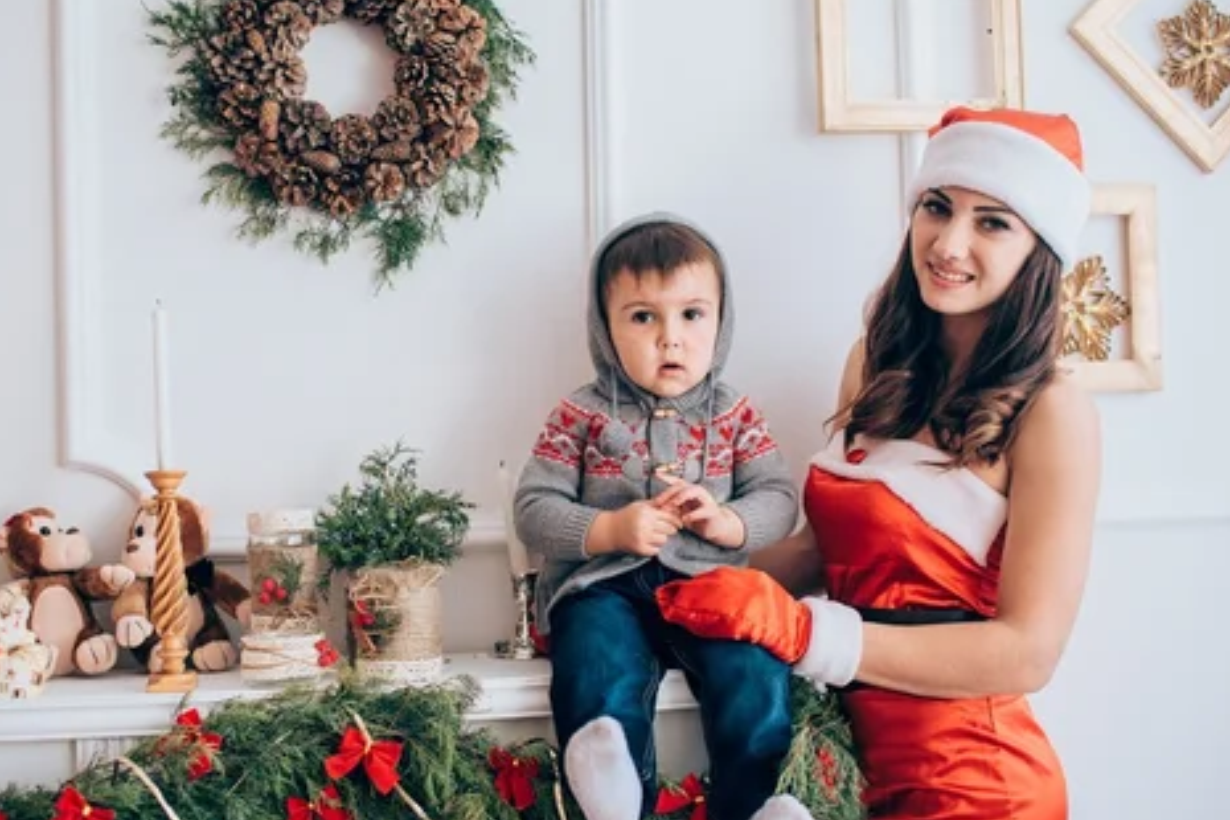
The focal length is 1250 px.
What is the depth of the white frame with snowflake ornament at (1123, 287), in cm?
234.6
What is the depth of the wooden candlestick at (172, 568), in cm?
188.2
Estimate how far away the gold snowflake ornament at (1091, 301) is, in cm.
234.4
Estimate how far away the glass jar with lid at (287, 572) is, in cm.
195.7
